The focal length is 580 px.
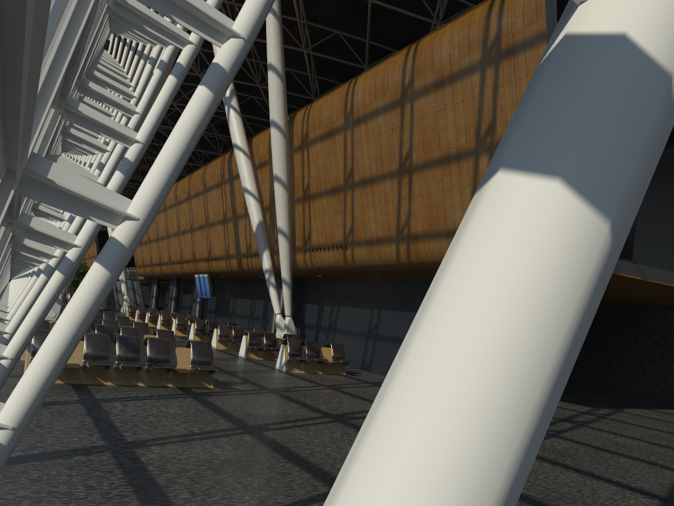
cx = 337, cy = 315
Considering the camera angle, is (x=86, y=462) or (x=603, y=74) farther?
(x=86, y=462)

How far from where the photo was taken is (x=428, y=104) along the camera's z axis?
1297cm

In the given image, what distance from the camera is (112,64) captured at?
17.8 m

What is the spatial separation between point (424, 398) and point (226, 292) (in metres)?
32.1

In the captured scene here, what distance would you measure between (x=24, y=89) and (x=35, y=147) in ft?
12.7

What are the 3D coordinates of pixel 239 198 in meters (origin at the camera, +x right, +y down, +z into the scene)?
(-4.03, -4.84, 23.95)

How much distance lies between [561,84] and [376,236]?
1528cm

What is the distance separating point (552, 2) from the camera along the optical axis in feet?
33.2

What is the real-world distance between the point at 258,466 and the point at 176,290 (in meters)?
35.1

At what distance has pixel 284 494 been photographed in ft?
17.2

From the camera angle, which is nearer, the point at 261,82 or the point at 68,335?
the point at 68,335

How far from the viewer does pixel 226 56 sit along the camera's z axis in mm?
3048

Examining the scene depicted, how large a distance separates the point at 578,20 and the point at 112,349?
35.7 ft

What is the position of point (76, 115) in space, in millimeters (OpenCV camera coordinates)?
(-2337, -1793, 5196)

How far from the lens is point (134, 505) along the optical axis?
4.57 m

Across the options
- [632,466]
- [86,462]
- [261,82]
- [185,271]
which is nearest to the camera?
[86,462]

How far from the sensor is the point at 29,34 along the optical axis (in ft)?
3.47

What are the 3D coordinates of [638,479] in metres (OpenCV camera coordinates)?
(3.81, 2.06, 7.34)

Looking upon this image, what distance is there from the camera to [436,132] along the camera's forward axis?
12.9 meters

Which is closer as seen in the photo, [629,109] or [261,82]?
[629,109]

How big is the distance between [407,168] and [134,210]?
11.9 meters

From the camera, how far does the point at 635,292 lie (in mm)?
14579

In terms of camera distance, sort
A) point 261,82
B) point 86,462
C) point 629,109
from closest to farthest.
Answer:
point 629,109, point 86,462, point 261,82
